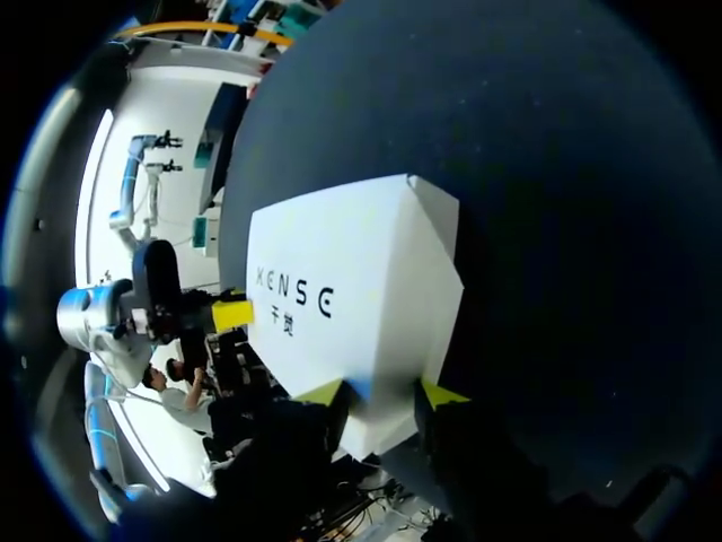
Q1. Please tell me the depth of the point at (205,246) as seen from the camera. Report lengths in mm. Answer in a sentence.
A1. From where the picture was taken, the point at (205,246) is about 2121 mm away.

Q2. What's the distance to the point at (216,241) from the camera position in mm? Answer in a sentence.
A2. The estimated depth of the point at (216,241) from the camera is 2208 mm.

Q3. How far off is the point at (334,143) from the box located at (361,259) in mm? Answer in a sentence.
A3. The point at (334,143) lies at a distance from the box located at (361,259) of about 147 mm.

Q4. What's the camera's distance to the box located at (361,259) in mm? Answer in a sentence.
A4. The image puts the box located at (361,259) at a depth of 102 mm.

